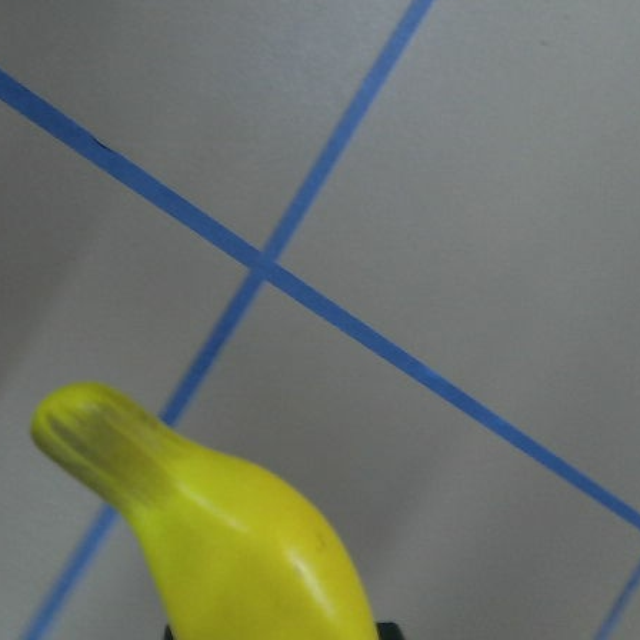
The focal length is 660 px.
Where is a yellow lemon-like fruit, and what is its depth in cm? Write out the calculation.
Position in the image: (250, 565)
Edges: (148, 563), (272, 474)
Size in the image = sqrt((272 - 148)^2 + (563 - 474)^2) = 153 px
True size: about 3.0 cm
Distance = focal length * true size / size in the image = 660 * 3.0 / 153 = 12.9 cm
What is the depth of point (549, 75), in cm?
36.4
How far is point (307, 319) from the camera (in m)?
0.35
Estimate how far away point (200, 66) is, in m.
0.30
